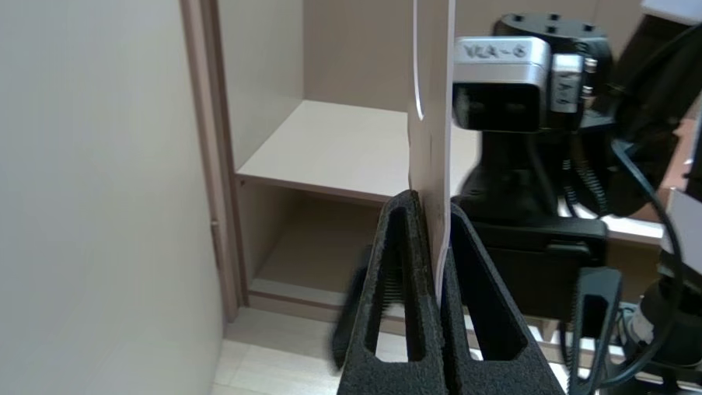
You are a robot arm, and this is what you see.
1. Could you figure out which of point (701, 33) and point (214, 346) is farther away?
point (214, 346)
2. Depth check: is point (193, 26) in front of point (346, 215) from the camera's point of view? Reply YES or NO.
YES
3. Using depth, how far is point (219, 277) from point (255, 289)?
0.14 m
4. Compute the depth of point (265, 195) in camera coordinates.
1.33 m
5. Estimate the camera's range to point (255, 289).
1.32 m
